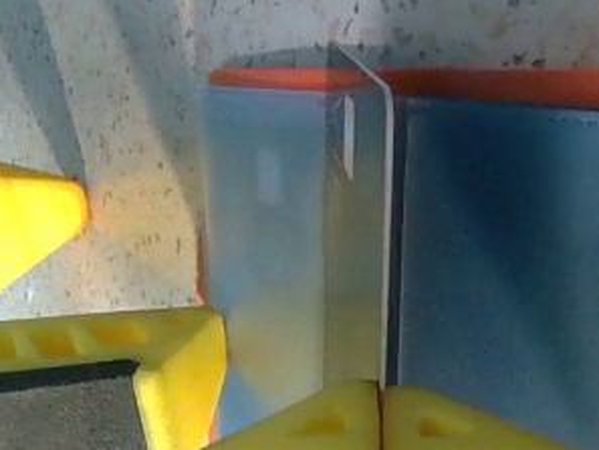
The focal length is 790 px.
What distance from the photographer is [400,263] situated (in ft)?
0.419

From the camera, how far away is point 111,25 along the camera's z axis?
9.05 inches

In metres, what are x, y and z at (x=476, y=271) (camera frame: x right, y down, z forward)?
(0.026, 0.007, 0.115)

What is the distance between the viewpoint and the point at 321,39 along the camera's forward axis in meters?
0.149

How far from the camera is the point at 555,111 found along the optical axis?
0.100 m

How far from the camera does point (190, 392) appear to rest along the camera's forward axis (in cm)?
16.0

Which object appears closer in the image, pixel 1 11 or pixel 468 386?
pixel 468 386

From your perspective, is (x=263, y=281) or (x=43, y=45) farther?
(x=43, y=45)

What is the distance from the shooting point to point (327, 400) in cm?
8.8

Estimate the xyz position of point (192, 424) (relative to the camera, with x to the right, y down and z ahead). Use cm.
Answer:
(-2.0, 3.8, 16.1)

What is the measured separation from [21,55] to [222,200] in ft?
0.532

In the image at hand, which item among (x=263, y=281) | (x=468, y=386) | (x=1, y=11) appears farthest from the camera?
(x=1, y=11)

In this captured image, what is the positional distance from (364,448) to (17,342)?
0.090m

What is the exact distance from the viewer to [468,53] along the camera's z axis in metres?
0.119

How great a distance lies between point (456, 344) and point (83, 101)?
0.561 feet

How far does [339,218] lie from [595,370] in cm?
5.0

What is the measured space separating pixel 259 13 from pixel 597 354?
103 millimetres

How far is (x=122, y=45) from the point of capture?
22.5cm

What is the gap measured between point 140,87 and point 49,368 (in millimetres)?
101

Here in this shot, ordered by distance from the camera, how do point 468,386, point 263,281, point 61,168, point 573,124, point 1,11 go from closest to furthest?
point 573,124 < point 468,386 < point 263,281 < point 61,168 < point 1,11

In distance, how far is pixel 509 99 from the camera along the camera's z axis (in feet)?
0.370

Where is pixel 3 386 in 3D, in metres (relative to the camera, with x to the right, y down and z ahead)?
(-0.046, 0.025, 0.131)

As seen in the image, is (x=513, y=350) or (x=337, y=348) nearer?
(x=513, y=350)
